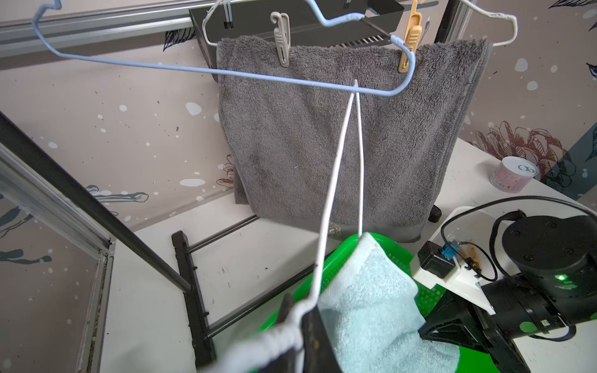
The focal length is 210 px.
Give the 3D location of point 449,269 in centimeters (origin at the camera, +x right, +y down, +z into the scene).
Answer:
(18.5, 9.9, 25.4)

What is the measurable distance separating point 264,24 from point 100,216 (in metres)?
0.420

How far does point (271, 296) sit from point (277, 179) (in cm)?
22.4

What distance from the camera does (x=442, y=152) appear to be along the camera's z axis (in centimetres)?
32.5

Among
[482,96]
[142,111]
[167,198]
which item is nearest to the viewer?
[142,111]

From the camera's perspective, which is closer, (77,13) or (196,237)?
(77,13)

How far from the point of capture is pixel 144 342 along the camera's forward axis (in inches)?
15.45

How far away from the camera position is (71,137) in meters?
0.428

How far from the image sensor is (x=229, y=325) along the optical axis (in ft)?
1.310

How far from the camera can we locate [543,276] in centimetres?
20.0

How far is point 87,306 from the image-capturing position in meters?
0.483

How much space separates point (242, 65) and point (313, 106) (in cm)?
11.7

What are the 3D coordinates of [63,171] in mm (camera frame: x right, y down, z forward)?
(-240, -11, 215)

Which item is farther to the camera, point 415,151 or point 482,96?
point 482,96

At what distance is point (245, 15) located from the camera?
15.85 inches

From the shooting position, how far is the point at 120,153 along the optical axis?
1.595 feet

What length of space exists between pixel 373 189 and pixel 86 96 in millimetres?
576

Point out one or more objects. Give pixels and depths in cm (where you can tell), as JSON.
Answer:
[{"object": "tan clothespin", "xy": [408, 42], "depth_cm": 24.2}, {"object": "whitish clothespin", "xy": [281, 39], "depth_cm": 26.1}, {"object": "dark grey towel", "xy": [323, 145], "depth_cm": 37.5}, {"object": "white wire hanger", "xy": [330, 200]}]
